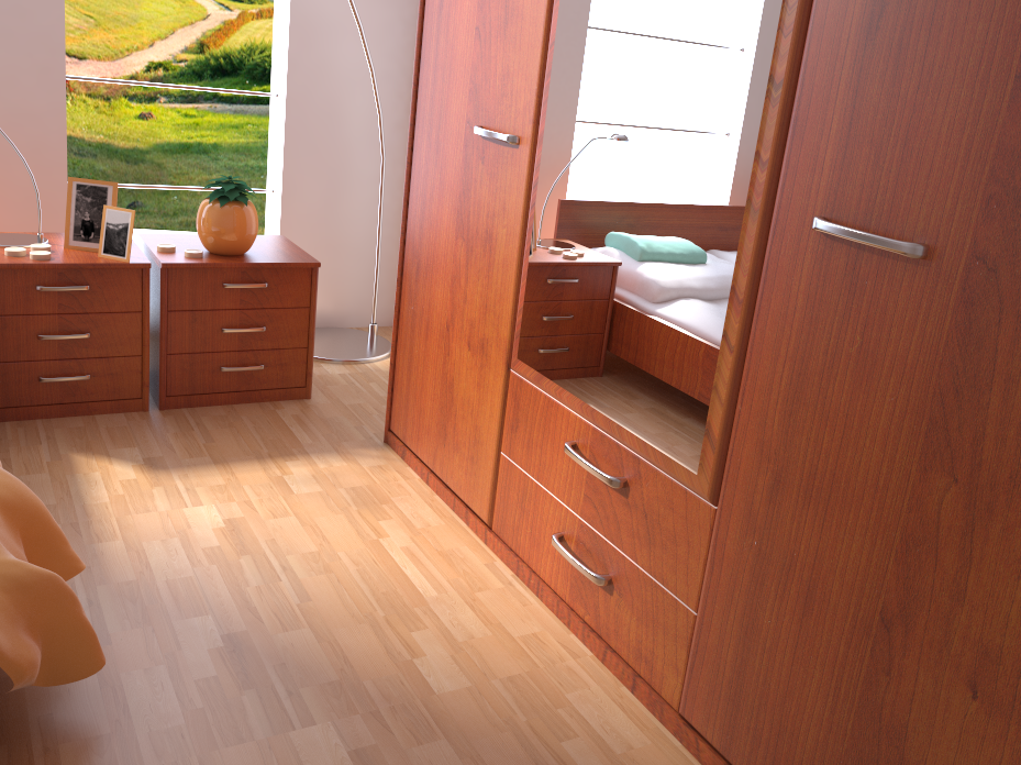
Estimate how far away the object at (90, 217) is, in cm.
262.7
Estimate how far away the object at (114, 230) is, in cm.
257.4
